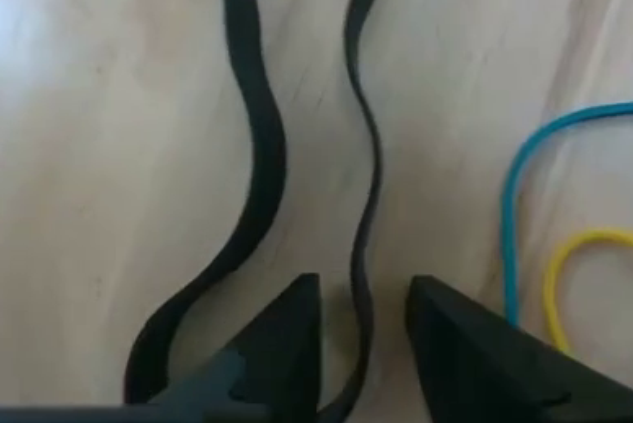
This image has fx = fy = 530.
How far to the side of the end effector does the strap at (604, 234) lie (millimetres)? Right by 42 millimetres.
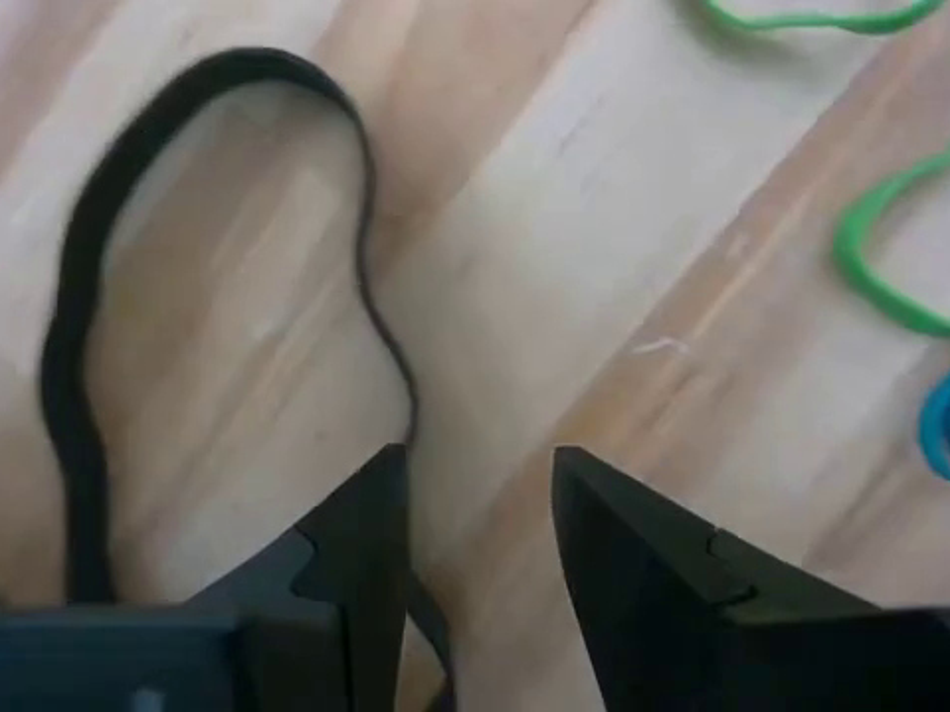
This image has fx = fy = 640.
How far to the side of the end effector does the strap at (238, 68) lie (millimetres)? Left by 44 millimetres.
